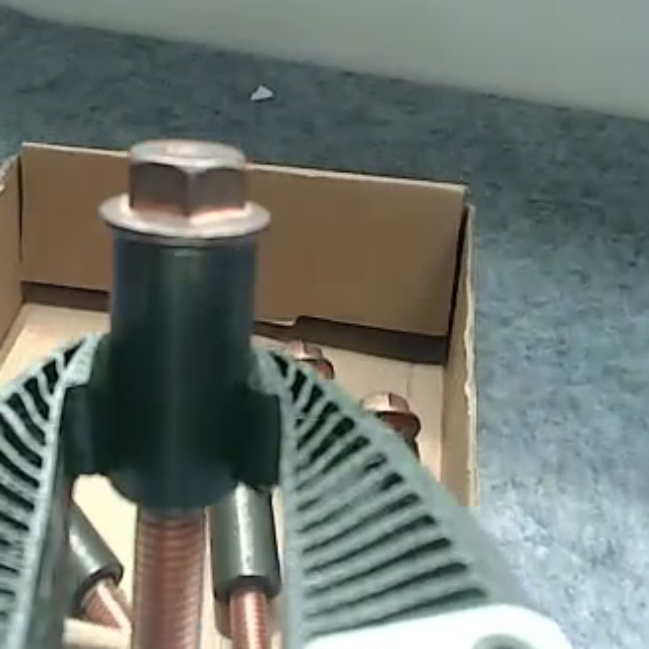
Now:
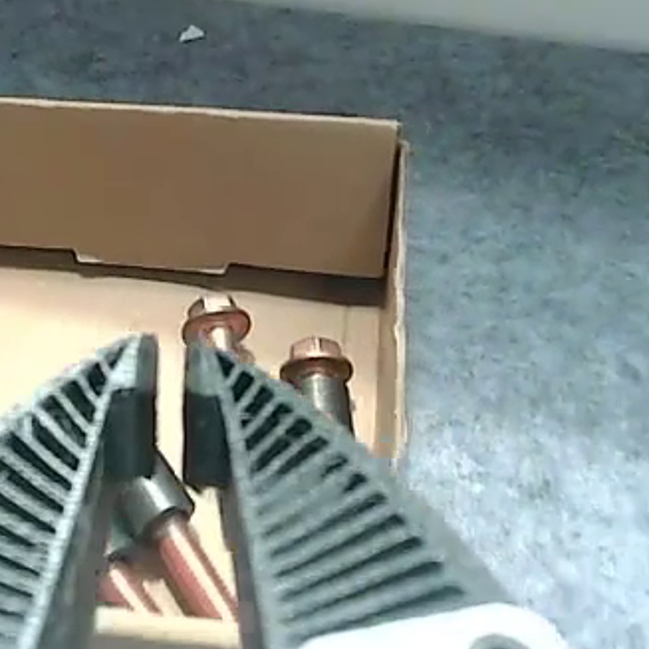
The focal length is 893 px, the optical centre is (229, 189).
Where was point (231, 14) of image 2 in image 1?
[299, 76]
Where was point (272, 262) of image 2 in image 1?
[341, 318]
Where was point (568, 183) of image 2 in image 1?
[625, 253]
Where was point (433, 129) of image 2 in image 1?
[492, 195]
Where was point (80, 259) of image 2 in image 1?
hidden
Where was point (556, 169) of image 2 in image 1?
[616, 239]
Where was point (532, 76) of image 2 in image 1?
[593, 147]
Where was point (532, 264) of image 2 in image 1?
[592, 331]
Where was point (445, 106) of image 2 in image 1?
[507, 172]
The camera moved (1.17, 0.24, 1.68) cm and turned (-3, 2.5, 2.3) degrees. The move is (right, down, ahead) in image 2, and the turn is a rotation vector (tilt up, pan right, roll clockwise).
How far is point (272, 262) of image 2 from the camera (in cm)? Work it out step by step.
Same point in image 1: (341, 318)
Lens distortion: small
With the camera's turn undone = (341, 318) rotated by (3, -2.5, -2.3) degrees = (305, 266)
Disparity in x = 305 - 272 = 33 px
Pixels from centre = 305 - 229 = 76 px
Depth = (focal length * move right - pixels from centre * move ahead) / disparity = (893 * 1.17 - 76 * 1.68) / 33 = (1044.81 - 127.68) / 33 = 917.13 / 33 = 27.8 cm
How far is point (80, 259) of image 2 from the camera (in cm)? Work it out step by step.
Same point in image 1: hidden, so can't triangulate
Depth by eye: about 28.9 cm
